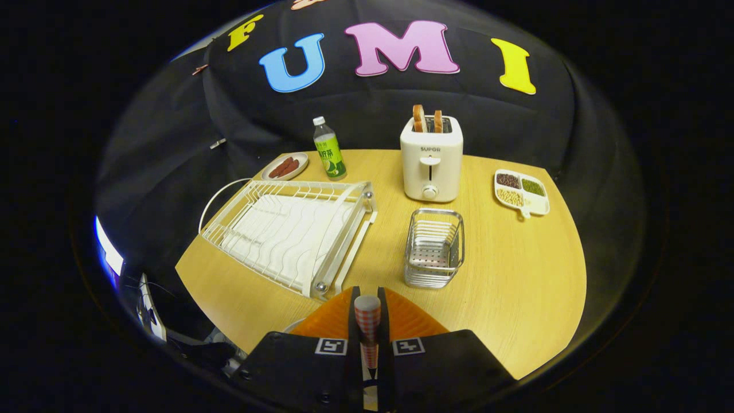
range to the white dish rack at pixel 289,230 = 40 cm
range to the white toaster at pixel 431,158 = 32 cm
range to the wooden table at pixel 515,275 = 23 cm
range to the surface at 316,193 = 50 cm
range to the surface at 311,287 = 21 cm
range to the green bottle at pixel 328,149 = 45 cm
